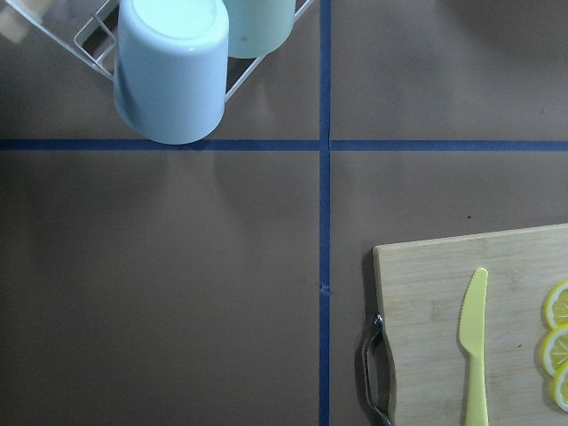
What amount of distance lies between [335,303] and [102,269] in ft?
0.699

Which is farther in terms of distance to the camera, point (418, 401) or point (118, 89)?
point (418, 401)

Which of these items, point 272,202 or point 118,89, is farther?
point 272,202

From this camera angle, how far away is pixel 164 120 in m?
0.253

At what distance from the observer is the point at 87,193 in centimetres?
36.6

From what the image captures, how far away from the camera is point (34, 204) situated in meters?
0.364

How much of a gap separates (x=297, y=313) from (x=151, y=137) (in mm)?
205

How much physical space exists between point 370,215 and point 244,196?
4.56 inches

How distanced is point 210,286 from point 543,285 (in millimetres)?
300

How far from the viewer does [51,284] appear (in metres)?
0.368

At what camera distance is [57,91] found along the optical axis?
360 mm

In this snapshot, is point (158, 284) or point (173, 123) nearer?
point (173, 123)

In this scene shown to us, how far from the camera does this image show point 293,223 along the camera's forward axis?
37.5 cm

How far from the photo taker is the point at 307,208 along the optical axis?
0.375 m

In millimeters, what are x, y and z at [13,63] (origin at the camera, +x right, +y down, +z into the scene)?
(-236, -132, 357)

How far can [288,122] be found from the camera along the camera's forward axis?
0.370m

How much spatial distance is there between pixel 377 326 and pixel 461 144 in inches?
7.20

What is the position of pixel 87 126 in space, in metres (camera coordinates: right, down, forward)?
(-0.173, -0.078, 0.363)

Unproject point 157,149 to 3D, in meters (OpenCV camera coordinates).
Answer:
(-0.113, -0.059, 0.367)

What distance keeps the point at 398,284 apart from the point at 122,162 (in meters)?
0.268

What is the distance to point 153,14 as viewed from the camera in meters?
0.208
